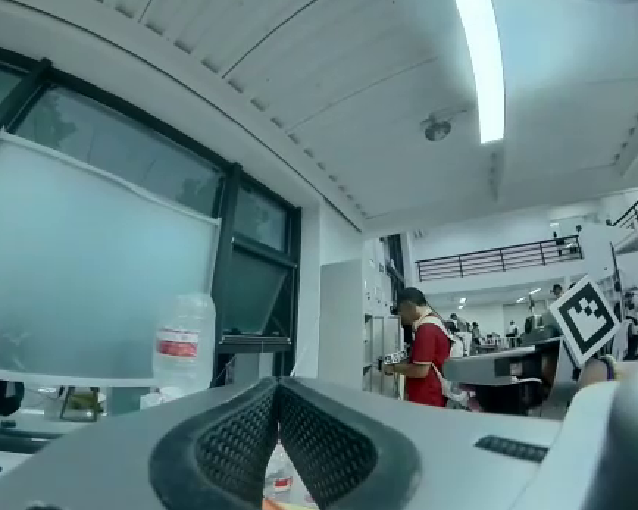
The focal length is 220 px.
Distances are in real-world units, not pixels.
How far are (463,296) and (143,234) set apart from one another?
9.595 m

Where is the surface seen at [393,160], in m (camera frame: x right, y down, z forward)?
(0.791, -0.974, 2.276)

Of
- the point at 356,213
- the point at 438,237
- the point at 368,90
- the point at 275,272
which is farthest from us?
the point at 438,237

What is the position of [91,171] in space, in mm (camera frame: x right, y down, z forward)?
(-1253, -528, 829)

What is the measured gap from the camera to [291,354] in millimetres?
1965

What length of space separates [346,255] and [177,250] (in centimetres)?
196.6

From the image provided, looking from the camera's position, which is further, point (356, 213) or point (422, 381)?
point (356, 213)

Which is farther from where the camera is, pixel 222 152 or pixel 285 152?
pixel 285 152

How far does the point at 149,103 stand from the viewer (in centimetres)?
108.0

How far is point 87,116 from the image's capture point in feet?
2.707

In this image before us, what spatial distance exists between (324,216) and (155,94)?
1890 millimetres

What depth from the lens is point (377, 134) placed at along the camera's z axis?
1947mm

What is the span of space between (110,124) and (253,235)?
145.7 cm

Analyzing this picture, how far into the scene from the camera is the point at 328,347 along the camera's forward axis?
6.080 ft

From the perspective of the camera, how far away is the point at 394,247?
7493 mm

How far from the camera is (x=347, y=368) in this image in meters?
1.710

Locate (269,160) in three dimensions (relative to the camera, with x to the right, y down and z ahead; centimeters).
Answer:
(-39.8, -81.9, 182.0)

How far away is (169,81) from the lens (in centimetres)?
102.6

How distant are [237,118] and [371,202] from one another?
2.025 metres

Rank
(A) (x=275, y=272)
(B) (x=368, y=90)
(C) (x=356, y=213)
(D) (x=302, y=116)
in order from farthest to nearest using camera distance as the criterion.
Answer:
(C) (x=356, y=213) > (A) (x=275, y=272) > (D) (x=302, y=116) > (B) (x=368, y=90)

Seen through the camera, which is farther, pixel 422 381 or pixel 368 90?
pixel 368 90

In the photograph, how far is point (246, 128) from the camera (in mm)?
1554

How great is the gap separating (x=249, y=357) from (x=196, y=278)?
3.720 ft
